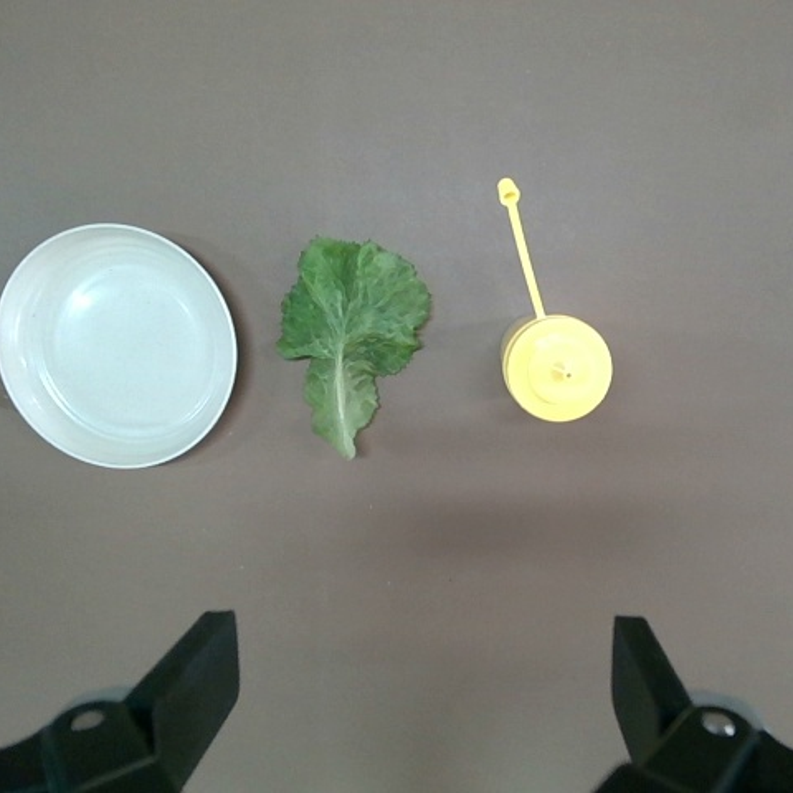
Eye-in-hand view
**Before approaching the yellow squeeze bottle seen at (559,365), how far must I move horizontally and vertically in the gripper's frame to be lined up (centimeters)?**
right: 6.2 centimeters, up: 5.5 centimeters

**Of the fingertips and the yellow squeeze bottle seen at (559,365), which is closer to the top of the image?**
the yellow squeeze bottle seen at (559,365)

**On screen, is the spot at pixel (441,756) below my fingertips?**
yes

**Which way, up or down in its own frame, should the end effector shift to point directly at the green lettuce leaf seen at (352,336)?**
up

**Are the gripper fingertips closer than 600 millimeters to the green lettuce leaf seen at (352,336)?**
yes

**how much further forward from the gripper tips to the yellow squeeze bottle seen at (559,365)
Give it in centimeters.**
20.8 centimeters

